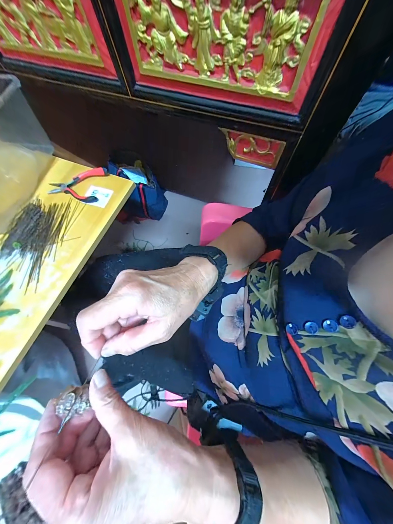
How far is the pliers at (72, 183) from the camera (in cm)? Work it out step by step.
Edge pixels: (48, 193), (107, 171)
Physical size across the line of sight ≈ 14.6 cm
Apparent size = sqrt((107 - 48)^2 + (193 - 171)^2) = 63 px
Focal length ≈ 190 px
Depth = focal length * physical size / apparent size = 190 * 14.6 / 63 = 44.0 cm
